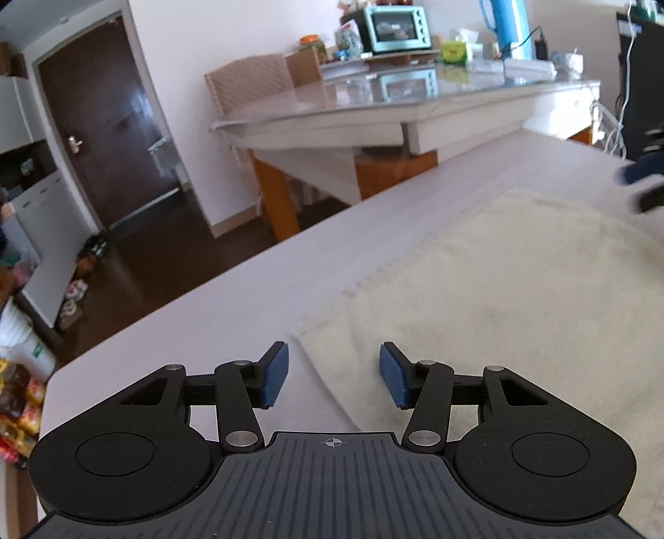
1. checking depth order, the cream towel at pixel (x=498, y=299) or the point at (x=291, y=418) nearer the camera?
the point at (x=291, y=418)
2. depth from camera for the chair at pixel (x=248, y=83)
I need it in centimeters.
129.9 cm from the camera.
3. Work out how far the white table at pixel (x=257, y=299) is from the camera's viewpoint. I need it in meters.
Close to 0.246 m.
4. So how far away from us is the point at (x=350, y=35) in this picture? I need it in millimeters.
It's about 1370 mm away.
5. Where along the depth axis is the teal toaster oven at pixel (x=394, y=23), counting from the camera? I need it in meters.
I'd say 1.342 m.
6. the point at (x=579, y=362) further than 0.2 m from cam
No.
